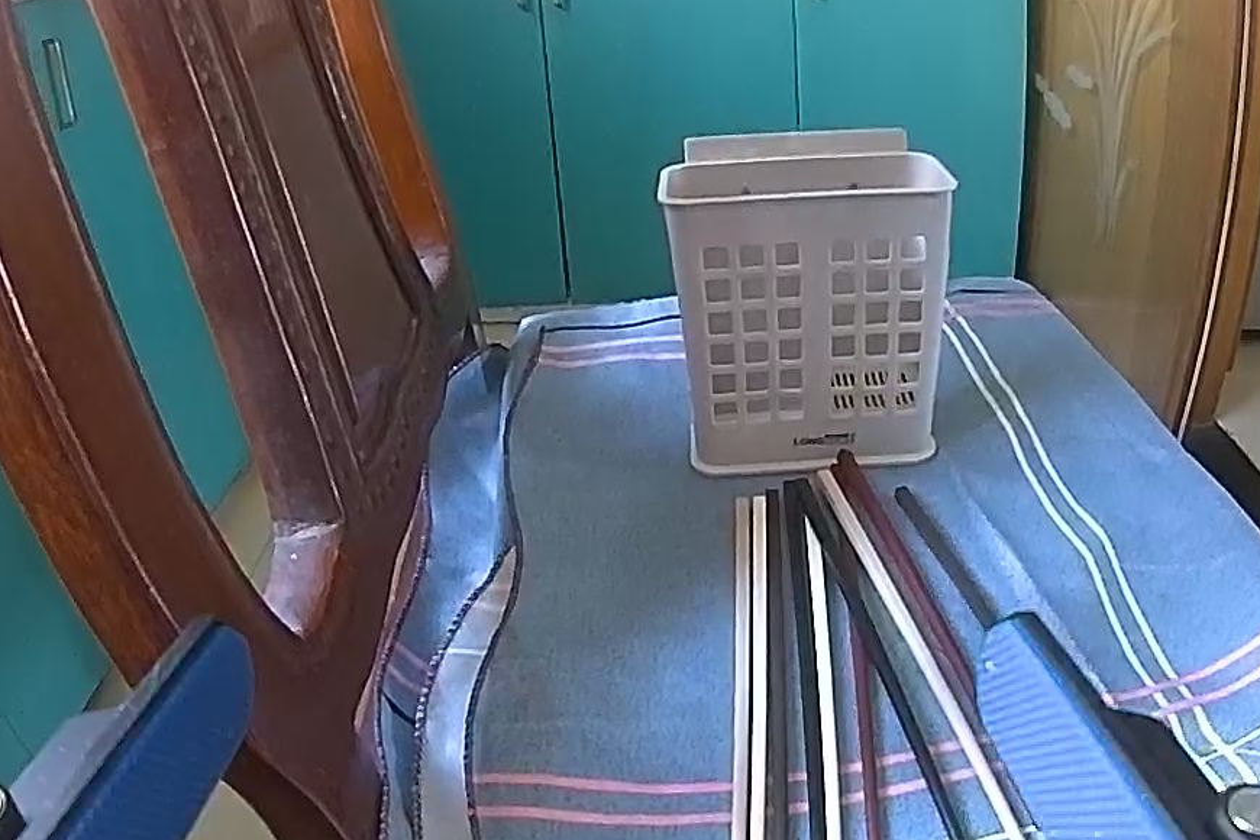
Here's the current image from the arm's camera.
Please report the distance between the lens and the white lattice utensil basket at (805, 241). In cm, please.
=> 41.5 centimetres
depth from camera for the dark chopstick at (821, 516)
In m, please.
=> 0.423 metres
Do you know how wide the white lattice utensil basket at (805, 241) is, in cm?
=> 13.4 centimetres
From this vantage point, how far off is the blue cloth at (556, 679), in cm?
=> 34.8 centimetres
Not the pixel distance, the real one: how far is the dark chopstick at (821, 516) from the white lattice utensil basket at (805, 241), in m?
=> 0.133 metres
